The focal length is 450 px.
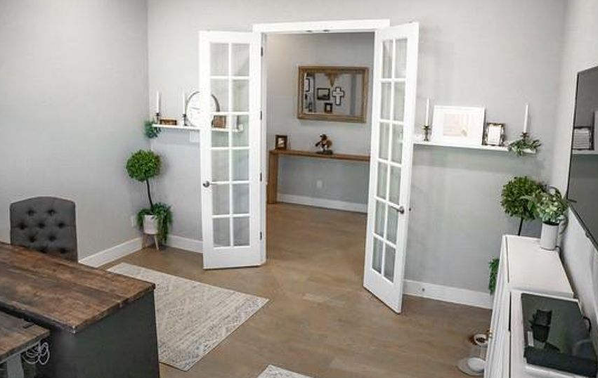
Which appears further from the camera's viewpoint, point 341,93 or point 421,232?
point 341,93

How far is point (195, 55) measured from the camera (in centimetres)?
470

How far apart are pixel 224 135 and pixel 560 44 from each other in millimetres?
2990

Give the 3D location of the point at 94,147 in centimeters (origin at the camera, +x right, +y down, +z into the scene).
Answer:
(-200, -40, 442)

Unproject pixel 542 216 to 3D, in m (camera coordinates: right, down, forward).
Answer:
(1.43, 0.16, 2.64)

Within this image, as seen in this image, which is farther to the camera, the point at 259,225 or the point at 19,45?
the point at 259,225

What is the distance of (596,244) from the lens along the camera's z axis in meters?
1.46

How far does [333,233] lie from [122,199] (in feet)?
8.61

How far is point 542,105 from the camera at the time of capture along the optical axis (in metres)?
3.44

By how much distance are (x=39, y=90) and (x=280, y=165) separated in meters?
4.10

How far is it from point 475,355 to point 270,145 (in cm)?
489

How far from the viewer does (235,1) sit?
444 cm

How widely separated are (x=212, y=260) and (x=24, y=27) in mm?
2612

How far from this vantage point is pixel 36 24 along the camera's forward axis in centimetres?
377

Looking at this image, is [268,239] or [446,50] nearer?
[446,50]

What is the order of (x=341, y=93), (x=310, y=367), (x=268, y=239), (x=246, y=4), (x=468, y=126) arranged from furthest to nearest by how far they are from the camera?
(x=341, y=93) → (x=268, y=239) → (x=246, y=4) → (x=468, y=126) → (x=310, y=367)

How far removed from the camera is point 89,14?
13.8 ft

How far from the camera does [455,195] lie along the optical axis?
3826 millimetres

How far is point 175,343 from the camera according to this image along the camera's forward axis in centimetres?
324

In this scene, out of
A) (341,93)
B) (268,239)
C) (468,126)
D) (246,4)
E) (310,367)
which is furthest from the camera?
(341,93)

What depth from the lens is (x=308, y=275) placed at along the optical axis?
14.8ft

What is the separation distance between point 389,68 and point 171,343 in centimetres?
274

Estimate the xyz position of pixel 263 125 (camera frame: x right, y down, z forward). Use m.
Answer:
(-0.35, -0.64, 4.50)
